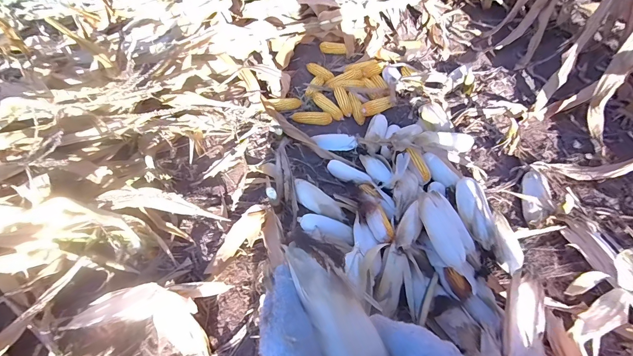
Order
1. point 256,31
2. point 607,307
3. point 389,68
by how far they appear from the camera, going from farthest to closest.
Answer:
point 389,68, point 256,31, point 607,307

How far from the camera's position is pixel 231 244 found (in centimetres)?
92.6

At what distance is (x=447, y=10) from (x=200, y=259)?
192.0 centimetres

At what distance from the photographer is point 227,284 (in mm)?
896

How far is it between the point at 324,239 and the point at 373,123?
0.56 metres

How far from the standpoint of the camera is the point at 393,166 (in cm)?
102.5

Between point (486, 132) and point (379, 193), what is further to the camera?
point (486, 132)

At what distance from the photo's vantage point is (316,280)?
1.165 feet

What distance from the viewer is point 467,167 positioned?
102.5 centimetres

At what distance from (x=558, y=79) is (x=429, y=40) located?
67.0 centimetres

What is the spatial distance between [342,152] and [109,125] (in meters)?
0.79

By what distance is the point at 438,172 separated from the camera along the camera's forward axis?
1017 millimetres

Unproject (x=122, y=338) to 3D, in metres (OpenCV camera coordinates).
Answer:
(-0.503, 0.415, 0.807)

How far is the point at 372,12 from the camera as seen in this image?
1.58 meters

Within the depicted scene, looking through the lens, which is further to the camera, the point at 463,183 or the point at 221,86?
the point at 221,86

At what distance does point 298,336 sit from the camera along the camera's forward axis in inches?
12.89

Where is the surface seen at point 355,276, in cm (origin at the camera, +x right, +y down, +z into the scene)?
(9.3, 23.9, 75.3)

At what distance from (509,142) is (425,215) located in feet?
1.53

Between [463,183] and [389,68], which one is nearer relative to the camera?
[463,183]

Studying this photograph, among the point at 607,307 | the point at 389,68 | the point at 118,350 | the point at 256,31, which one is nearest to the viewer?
the point at 607,307

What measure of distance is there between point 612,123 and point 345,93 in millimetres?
991

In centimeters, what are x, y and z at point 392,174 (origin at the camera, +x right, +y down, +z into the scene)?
(24.7, -1.1, 100.6)

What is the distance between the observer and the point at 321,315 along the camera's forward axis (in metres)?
0.35
